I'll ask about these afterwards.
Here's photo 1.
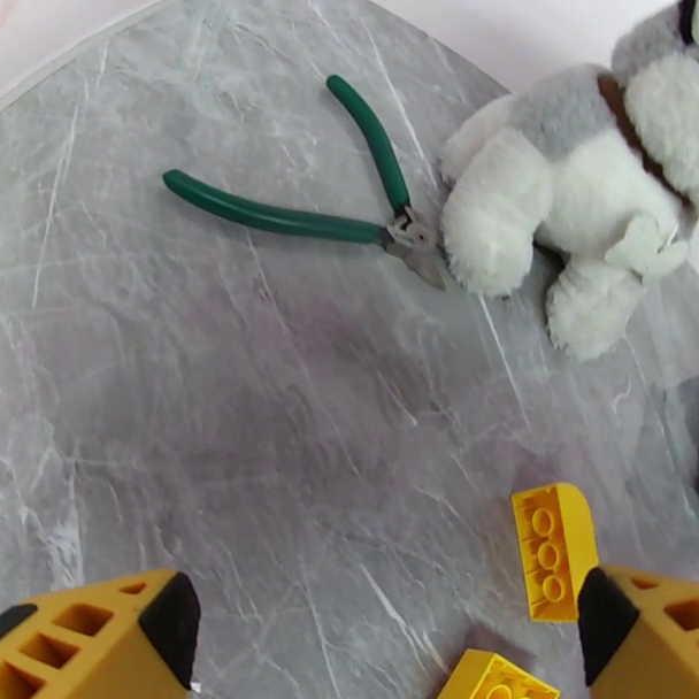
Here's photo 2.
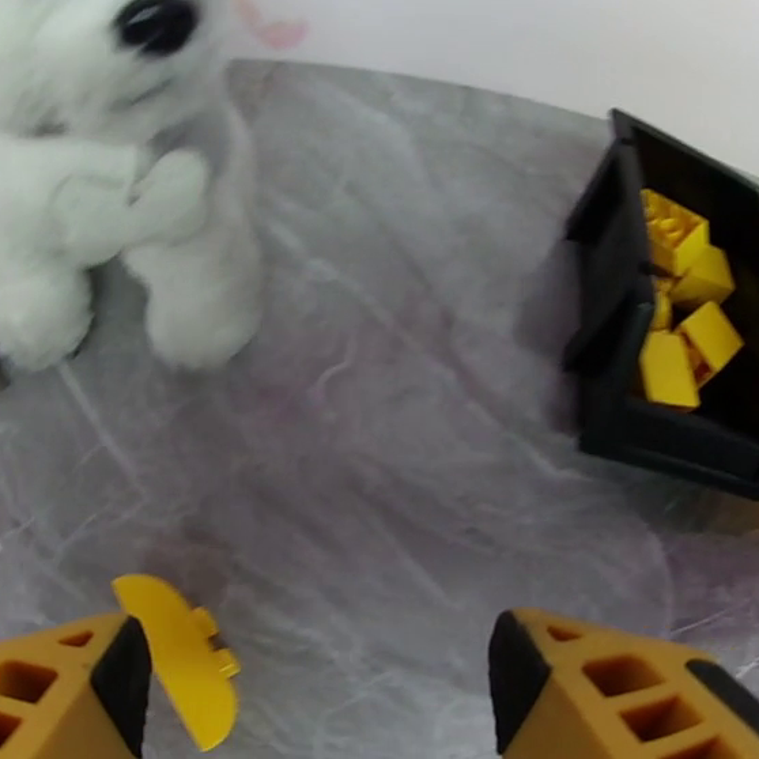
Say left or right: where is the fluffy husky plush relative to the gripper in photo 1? right
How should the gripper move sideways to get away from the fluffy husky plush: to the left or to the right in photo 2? right
